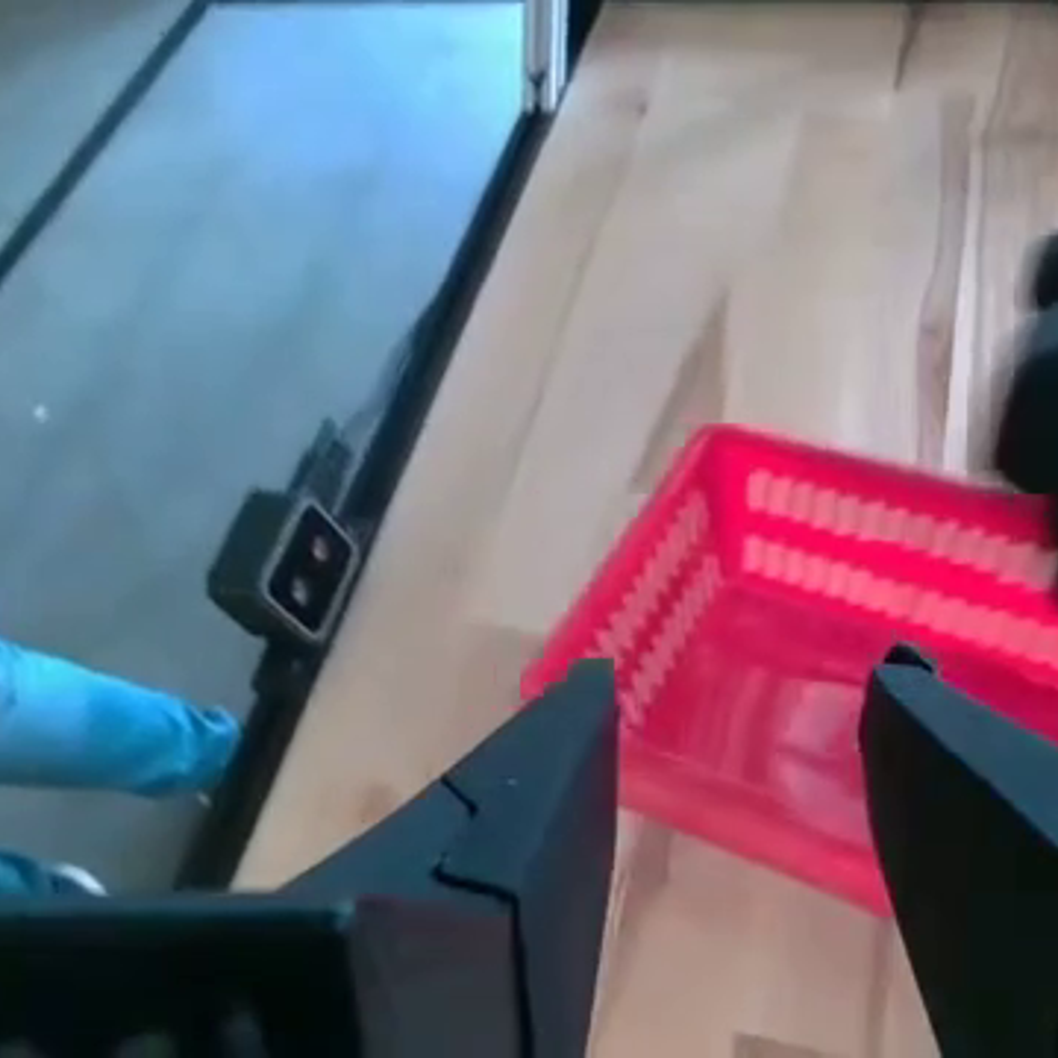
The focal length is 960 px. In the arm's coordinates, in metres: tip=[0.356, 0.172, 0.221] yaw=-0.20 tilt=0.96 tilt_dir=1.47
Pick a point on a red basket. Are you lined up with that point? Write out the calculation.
Red basket: pixel (803, 556)
Going straight down, the gripper lands at: (793, 998)
Error right in the image ≈ 0.017 m
Error up in the image ≈ 0.144 m
Image right, in the arm's axes = (cos(yaw), sin(yaw)) = (cos(-0.20), sin(-0.20)) = (0.980, -0.199)
Image up, in the arm's axes = (-sin(yaw), cos(yaw)) = (0.199, 0.980)
Move = error right · image right + error up · image up = 0.017 · (0.980, -0.199) + 0.144 · (0.199, 0.980) = (0.045, 0.138) m
New position = tip + move = (0.356, 0.172) + (0.045, 0.138) = (0.401, 0.310) m
Length of the move = √(0.045² + 0.138²) = 0.145 m
Lined up (within 0.02 m)? 0.145 ≥ 0.02, so no
